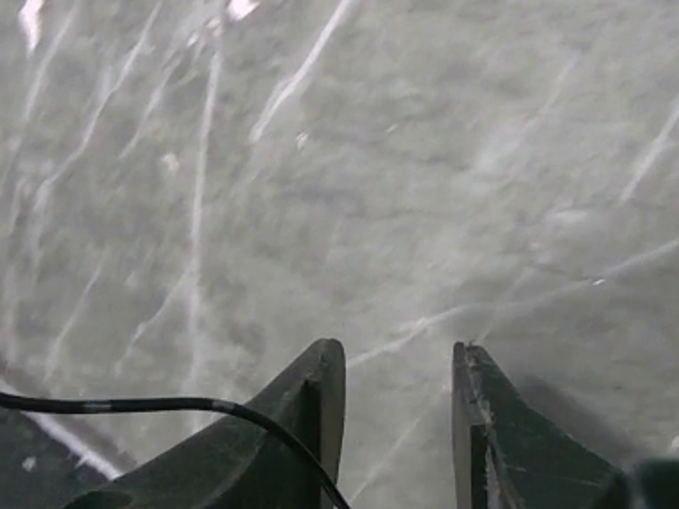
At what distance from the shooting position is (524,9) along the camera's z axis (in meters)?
0.150

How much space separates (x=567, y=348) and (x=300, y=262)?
7.0 centimetres

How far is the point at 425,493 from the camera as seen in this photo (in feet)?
0.571

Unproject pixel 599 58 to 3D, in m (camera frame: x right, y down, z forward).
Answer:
(0.049, -0.037, 0.141)

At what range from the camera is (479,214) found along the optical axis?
160 millimetres

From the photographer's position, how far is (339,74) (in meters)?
0.178

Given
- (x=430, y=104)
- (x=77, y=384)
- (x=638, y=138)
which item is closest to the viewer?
(x=638, y=138)

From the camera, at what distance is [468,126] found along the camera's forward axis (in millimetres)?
159

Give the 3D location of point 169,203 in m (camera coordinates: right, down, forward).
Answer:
(-0.045, -0.014, 0.218)

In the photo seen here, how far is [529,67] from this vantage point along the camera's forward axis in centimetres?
15.0

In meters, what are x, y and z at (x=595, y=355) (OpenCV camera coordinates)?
(0.050, 0.020, 0.146)

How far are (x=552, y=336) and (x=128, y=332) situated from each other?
0.434ft

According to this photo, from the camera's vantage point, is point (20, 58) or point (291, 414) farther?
point (20, 58)

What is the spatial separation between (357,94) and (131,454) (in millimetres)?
132

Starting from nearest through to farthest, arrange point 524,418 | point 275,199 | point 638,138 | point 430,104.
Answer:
point 524,418
point 638,138
point 430,104
point 275,199

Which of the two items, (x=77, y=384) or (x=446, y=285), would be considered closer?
(x=446, y=285)

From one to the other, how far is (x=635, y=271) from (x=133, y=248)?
0.471 ft

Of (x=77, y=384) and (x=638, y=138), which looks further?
(x=77, y=384)

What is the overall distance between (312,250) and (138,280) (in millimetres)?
65

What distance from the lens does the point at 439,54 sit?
0.162 metres

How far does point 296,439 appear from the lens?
101 millimetres

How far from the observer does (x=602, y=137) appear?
142 millimetres

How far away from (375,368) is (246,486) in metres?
0.099
